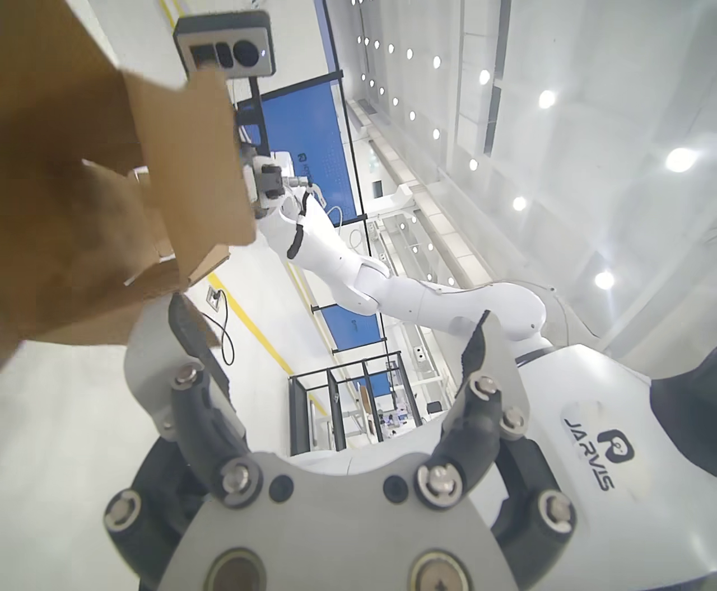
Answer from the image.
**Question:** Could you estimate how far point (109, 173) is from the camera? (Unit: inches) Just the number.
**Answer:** 6.6

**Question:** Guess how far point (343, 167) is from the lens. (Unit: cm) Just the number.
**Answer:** 284.7

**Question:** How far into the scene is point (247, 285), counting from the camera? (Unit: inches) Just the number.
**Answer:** 85.4

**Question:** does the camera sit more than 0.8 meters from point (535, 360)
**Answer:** no

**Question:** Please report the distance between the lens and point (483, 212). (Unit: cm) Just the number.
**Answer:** 509.1

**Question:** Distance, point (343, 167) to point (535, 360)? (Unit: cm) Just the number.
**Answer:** 291.5

